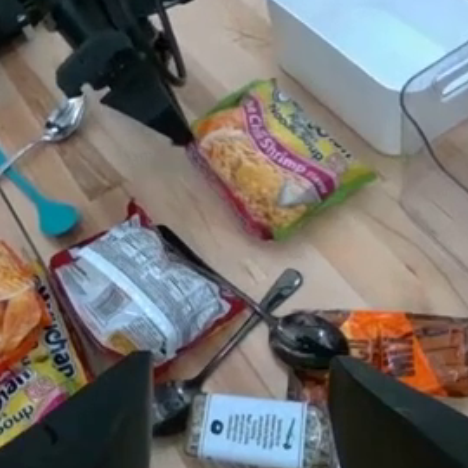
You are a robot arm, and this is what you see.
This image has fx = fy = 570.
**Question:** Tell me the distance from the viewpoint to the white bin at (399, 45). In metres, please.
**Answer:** About 0.536m from the camera.

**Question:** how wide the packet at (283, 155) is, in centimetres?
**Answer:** I'd estimate 10.0cm.

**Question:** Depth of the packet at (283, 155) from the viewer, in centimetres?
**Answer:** Close to 45.6cm.

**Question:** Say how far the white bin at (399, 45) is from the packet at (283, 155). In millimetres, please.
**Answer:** 192mm

